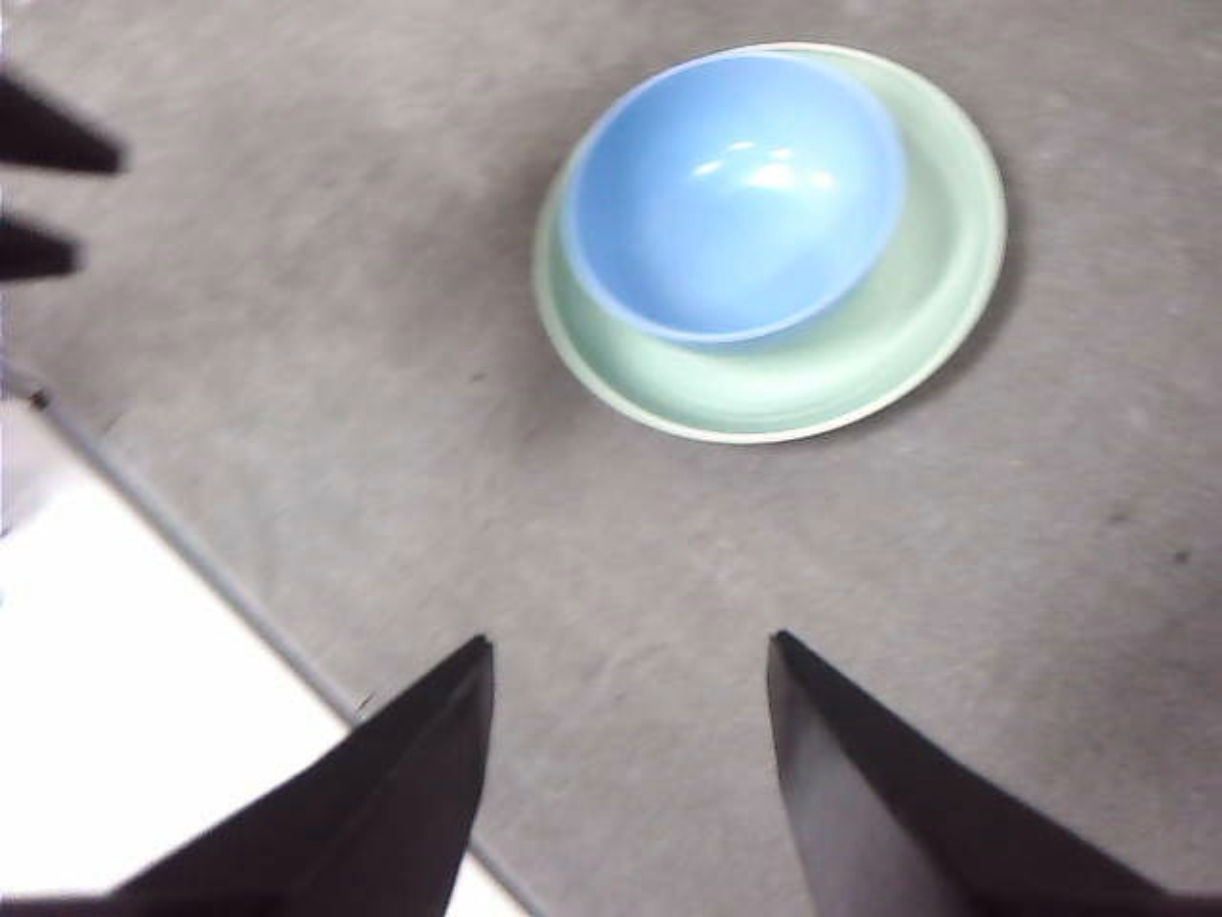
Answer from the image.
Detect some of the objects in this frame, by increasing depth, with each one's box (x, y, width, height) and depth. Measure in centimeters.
light green plate: [535, 44, 471, 399]; 35.7 cm
blue bowl: [559, 52, 346, 292]; 40.5 cm

